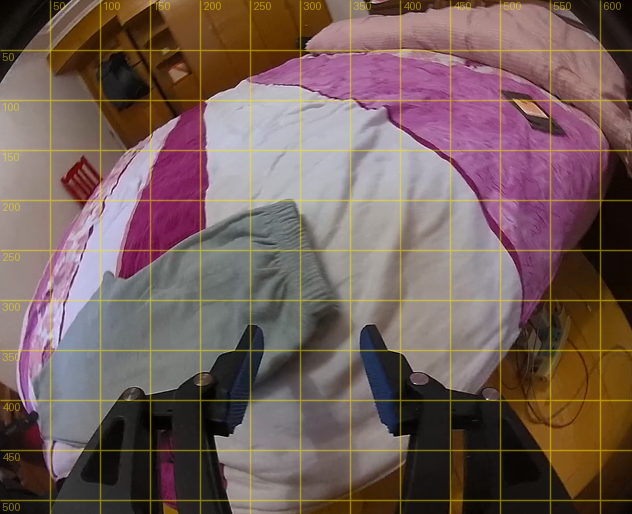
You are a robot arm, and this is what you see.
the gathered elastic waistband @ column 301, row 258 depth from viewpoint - 176 millimetres
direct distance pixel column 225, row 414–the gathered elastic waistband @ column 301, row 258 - 126 millimetres
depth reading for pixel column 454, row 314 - 158 millimetres
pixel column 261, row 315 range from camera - 163 millimetres
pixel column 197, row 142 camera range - 528 millimetres
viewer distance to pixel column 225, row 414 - 60 millimetres
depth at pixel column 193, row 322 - 185 millimetres
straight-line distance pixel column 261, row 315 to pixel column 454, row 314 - 137 millimetres
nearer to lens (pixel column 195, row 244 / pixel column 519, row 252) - Pixel column 519, row 252
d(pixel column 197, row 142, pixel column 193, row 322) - 519 millimetres
